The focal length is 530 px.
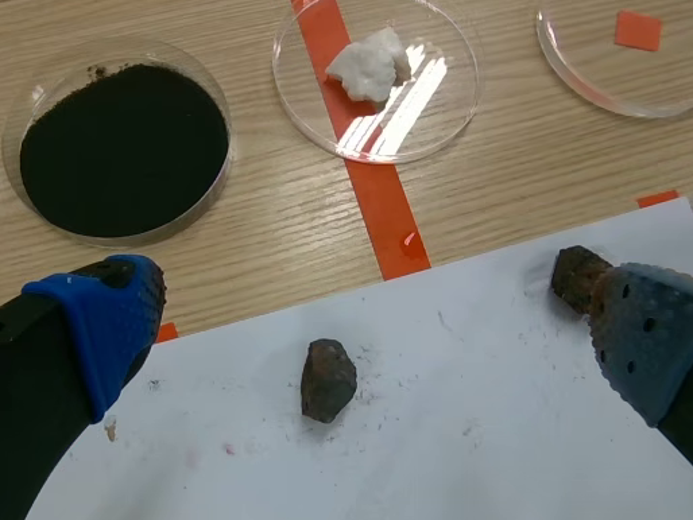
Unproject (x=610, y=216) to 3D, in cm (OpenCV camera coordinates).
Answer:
(11.2, -1.9, 23.1)

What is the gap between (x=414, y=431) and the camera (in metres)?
0.195

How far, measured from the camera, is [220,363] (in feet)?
0.637

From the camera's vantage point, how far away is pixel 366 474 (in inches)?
7.44

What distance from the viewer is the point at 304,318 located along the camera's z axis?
0.203 metres

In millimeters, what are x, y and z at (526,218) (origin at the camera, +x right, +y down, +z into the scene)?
(75, -17, 226)

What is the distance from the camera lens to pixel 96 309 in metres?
0.088

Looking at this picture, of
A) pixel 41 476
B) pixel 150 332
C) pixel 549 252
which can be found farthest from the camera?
pixel 549 252

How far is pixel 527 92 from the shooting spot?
0.804 feet

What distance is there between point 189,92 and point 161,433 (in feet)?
0.456

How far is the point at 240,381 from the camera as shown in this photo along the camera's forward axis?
0.634 ft

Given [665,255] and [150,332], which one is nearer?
[150,332]

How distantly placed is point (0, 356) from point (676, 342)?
0.101 metres

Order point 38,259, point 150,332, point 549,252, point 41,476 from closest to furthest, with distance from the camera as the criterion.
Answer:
point 41,476 → point 150,332 → point 38,259 → point 549,252

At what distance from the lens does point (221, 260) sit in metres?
0.206

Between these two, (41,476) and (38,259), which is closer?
(41,476)

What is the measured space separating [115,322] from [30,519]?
0.128 m

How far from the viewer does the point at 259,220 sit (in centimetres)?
21.3

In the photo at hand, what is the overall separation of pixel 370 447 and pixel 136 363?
0.113 meters

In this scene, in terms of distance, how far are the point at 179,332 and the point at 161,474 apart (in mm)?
51

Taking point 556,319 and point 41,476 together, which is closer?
point 41,476

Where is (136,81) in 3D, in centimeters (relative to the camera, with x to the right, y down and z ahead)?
(-8.9, -7.6, 22.3)

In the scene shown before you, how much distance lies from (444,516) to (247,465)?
73 mm
